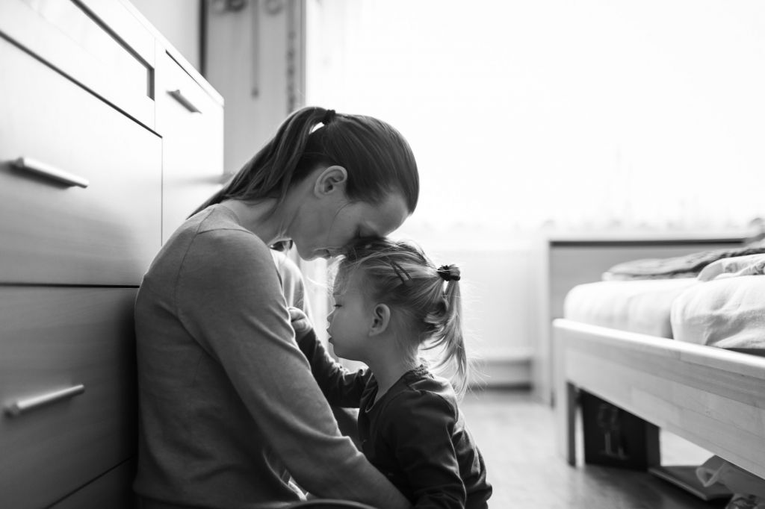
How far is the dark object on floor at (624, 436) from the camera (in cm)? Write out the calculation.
Edges: (582, 431), (659, 431)
Physical size ≈ 21.1 cm
Size in pixels = 659 − 582 = 77 px
Focal length ≈ 680 px
Depth = focal length × physical size / size in pixels = 680 × 21.1 / 77 = 186.3 cm
